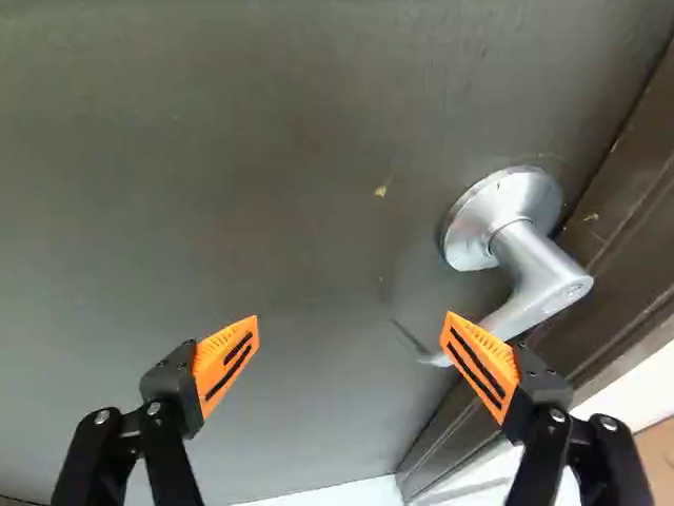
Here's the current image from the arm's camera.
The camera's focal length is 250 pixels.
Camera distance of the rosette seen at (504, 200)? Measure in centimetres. About 16.3 centimetres
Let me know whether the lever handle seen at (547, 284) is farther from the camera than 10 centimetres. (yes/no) Yes
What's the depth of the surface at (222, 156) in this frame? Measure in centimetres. About 13.1 centimetres
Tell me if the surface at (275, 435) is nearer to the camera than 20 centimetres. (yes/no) No
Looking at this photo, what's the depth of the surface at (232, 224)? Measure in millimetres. About 157 millimetres
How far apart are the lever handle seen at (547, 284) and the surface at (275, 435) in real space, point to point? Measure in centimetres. About 44.3 centimetres
